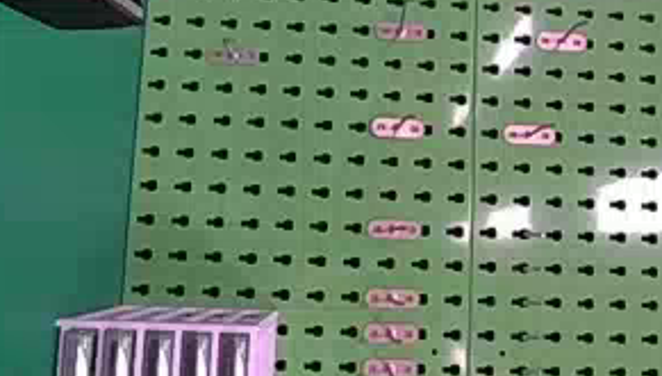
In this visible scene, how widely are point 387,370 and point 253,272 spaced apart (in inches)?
9.45

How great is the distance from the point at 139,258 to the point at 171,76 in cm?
27.2

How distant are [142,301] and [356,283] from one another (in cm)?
30.6

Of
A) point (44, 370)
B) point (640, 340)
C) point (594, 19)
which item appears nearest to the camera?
point (44, 370)

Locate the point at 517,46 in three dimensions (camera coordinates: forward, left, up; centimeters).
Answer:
(73.7, -28.7, 21.7)

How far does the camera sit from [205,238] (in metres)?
0.729

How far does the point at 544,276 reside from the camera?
0.698 metres

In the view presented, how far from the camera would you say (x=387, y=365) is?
695 millimetres

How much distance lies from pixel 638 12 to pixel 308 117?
1.780 feet

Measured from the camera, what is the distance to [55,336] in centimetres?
57.1

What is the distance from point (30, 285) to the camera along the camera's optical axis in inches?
20.90

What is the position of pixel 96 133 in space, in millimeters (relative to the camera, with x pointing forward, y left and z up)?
(646, 292, 68)

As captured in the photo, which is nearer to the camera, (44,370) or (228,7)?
(44,370)

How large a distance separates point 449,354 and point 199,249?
39.4 cm

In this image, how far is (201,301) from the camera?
0.716 metres

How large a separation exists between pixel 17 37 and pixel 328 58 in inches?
15.53

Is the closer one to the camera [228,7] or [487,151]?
[487,151]

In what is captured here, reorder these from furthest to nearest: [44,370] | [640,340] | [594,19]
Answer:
[594,19]
[640,340]
[44,370]

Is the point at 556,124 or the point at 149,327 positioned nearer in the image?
the point at 149,327

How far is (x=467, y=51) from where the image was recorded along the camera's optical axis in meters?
0.740

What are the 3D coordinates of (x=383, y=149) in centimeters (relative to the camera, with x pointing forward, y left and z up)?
(73.2, -7.9, 5.7)

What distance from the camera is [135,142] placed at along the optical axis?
750 mm

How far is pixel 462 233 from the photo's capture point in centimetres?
72.8
